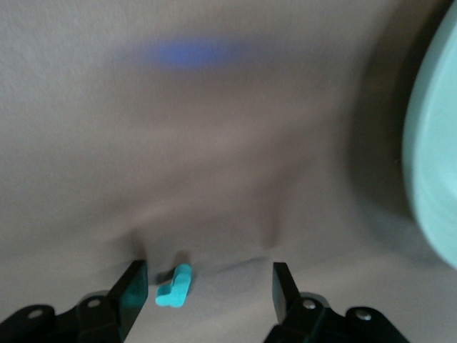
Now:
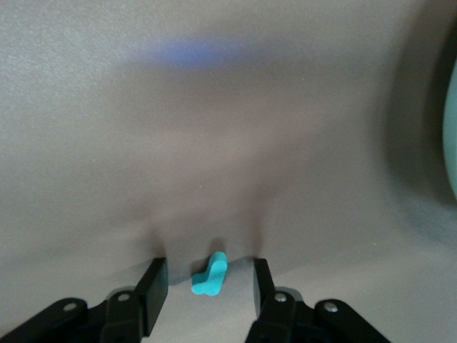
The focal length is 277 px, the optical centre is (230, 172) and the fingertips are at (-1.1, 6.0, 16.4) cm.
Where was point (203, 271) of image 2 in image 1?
[167, 283]
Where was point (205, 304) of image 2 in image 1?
[170, 314]
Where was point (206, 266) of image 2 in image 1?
[170, 278]
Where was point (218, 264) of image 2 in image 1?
[182, 277]
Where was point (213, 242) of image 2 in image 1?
[178, 255]
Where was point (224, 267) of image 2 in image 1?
[188, 280]
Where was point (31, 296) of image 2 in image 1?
out of view
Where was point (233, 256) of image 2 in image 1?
[198, 268]
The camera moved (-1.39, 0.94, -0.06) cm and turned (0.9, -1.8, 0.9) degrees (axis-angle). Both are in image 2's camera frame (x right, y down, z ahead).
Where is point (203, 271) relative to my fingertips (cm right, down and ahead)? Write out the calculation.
Same point in image 1: (167, 283)
Lens distortion: small
With the camera's turn undone = (167, 283) rotated by (-0.9, 1.8, -0.9) degrees = (177, 288)
Shift in x = 177 - 203 = -26 px
Pixels from centre = 177 - 230 = -53 px
Depth = (focal length * move right - pixels from centre * move ahead) / shift = (277 * (-1.39) - (-53) * (-0.06)) / (-26) = (-385.03 - 3.18) / (-26) = -388.21 / (-26) = 14.9 cm
Right of the camera = (x - centre x) * depth / focal length = (203 - 230) * 14.9 / 277 = -1.5 cm
Down from the camera = (y - centre y) * depth / focal length = (271 - 172) * 14.9 / 277 = 5.3 cm
Offset = (right, down, depth) - fingertips = (-1.5, 5.3, 14.9) - (-1.1, 6.0, 16.4) = (-0.4, -0.7, -1.5) cm
Would closing now pinch that exact spot? yes
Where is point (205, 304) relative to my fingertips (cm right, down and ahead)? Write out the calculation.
Same point in image 1: (170, 314)
Lens distortion: small
With the camera's turn undone = (170, 314) rotated by (-0.9, 1.8, -0.9) degrees = (181, 320)
Shift in x = 181 - 205 = -24 px
Pixels from centre = 181 - 230 = -49 px
Depth = (focal length * move right - pixels from centre * move ahead) / shift = (277 * (-1.39) - (-49) * (-0.06)) / (-24) = (-385.03 - 2.94) / (-24) = -387.97 / (-24) = 16.2 cm
Right of the camera = (x - centre x) * depth / focal length = (205 - 230) * 16.2 / 277 = -1.5 cm
Down from the camera = (y - centre y) * depth / focal length = (304 - 172) * 16.2 / 277 = 7.7 cm
Offset = (right, down, depth) - fingertips = (-1.5, 7.7, 16.2) - (-1.1, 6.0, 16.4) = (-0.4, 1.7, -0.2) cm
Would closing now pinch that exact spot? maybe
